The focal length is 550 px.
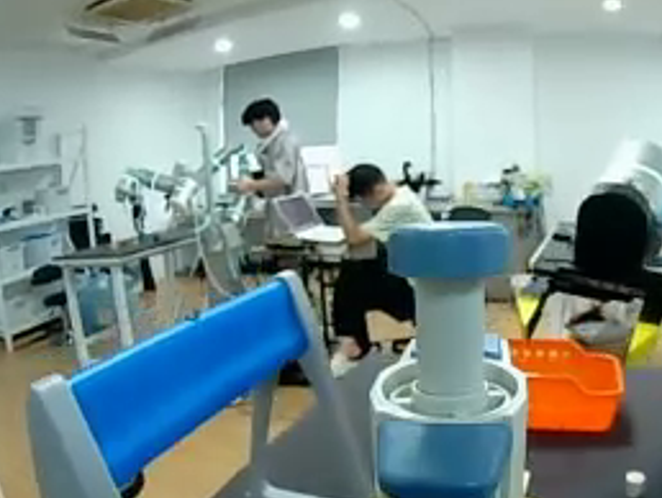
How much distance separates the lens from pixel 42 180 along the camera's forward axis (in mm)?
4523

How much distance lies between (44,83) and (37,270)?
1753 millimetres

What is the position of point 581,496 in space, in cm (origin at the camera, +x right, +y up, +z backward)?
(27.3, -27.9, -51.9)

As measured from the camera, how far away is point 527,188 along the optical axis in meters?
4.092

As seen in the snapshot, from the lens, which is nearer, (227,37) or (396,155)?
(227,37)

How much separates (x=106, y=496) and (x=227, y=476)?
6.321ft

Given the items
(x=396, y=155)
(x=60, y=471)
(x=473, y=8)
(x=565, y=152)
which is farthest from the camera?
(x=396, y=155)

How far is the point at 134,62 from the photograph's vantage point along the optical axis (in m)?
5.497

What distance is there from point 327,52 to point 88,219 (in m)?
3.115

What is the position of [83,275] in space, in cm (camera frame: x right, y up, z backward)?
(-213.8, -17.8, -432.9)

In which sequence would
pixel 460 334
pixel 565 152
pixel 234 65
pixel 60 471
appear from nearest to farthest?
pixel 460 334 < pixel 60 471 < pixel 565 152 < pixel 234 65

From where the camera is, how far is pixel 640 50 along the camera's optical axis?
4534 millimetres

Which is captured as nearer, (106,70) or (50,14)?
(50,14)

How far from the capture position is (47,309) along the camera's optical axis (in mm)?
4236

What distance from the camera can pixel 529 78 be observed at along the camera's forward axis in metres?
4.977

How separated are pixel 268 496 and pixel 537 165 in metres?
5.108

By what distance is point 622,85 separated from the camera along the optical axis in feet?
15.283

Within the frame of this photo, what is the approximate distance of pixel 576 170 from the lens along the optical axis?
494.8cm

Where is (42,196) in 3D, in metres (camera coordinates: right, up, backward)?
(-2.652, 0.525, -4.453)

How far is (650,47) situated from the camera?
4.487 m

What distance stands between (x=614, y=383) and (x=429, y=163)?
5.102 metres

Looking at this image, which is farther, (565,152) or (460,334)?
(565,152)

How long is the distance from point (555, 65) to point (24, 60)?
16.641 ft
